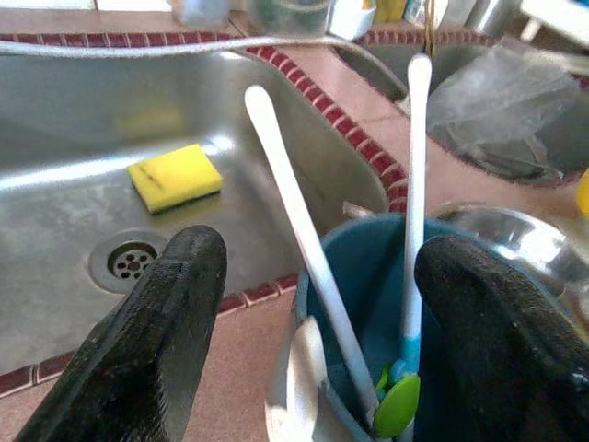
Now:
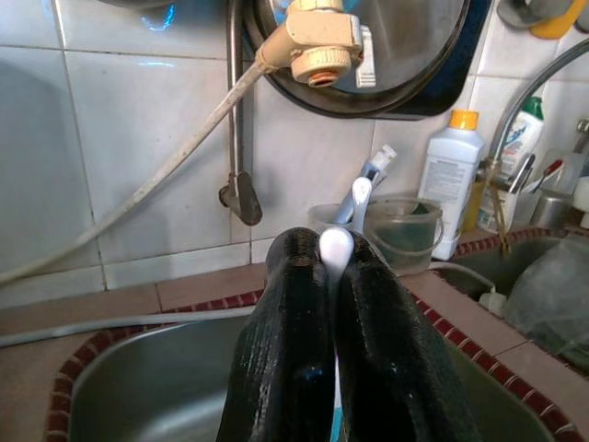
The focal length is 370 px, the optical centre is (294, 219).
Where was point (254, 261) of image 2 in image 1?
[102, 7]
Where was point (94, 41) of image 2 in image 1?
out of view
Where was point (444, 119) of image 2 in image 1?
out of view
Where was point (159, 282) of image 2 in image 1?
out of view
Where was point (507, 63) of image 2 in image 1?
out of view
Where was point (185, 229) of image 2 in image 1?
out of view
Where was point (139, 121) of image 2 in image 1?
out of view
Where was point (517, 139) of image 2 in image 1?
out of view
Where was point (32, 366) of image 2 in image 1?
out of view
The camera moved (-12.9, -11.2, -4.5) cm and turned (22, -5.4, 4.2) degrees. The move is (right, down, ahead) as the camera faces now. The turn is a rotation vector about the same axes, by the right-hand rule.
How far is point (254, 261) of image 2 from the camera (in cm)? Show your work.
In image 1: (102, 7)
Lens distortion: small
Corrected for the turn = (102, 7) rotated by (-22, 5.4, -4.2) degrees = (156, 183)
Disparity in x = 156 − 254 = -98 px
Pixels from centre = 156 − 294 = -138 px
Depth = (focal length × move right − pixels from centre × move ahead) ÷ disparity = (370 × (-12.9) − (-138) × (-4.5)) ÷ (-98) = (-4773 − 621) ÷ (-98) = -5394 ÷ (-98) = 55.0 cm
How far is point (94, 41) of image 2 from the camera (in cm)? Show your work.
In image 1: out of view, so can't triangulate
Estimated depth ≈ 36.0 cm
